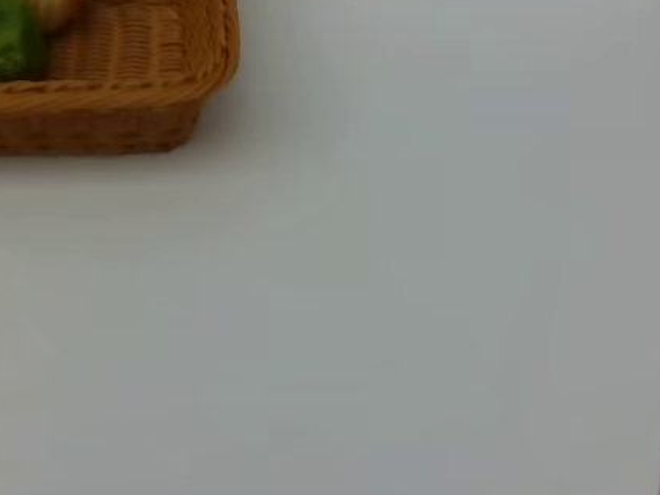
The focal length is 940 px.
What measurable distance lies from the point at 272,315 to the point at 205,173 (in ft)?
0.365

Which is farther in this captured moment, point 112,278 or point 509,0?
point 509,0

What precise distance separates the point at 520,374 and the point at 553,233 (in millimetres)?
100

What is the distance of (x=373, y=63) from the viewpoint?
626 mm

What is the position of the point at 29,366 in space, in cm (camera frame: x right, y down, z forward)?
(-14.3, 5.7, 44.4)

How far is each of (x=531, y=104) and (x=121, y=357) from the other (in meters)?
0.309

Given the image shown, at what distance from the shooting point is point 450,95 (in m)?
0.608

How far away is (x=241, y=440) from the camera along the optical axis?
0.425 metres

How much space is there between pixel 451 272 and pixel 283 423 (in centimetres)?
13.0

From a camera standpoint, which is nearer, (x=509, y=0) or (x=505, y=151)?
(x=505, y=151)

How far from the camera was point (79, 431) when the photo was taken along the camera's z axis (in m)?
0.422

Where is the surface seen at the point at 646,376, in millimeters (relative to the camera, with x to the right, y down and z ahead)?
(150, 61, 466)

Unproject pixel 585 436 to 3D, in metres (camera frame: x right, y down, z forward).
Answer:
(0.115, 0.085, 0.441)

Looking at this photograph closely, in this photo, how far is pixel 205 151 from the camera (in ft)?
1.824

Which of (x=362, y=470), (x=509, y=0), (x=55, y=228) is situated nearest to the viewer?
(x=362, y=470)

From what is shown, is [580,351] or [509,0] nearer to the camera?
[580,351]

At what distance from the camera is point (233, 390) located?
443 mm

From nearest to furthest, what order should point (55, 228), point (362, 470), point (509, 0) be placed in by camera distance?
point (362, 470)
point (55, 228)
point (509, 0)

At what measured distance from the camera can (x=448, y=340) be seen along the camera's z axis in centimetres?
47.3

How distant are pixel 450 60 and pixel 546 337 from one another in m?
0.230

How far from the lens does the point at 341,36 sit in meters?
0.645

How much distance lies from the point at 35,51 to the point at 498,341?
30.6cm

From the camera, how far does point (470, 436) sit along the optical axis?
436 mm
